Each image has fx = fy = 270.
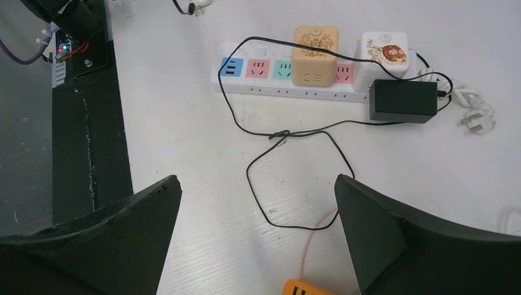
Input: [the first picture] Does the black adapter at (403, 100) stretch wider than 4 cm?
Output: Yes.
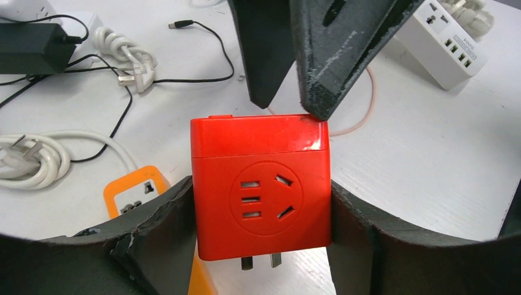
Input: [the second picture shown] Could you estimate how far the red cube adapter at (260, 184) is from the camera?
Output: Depth: 11.3 cm.
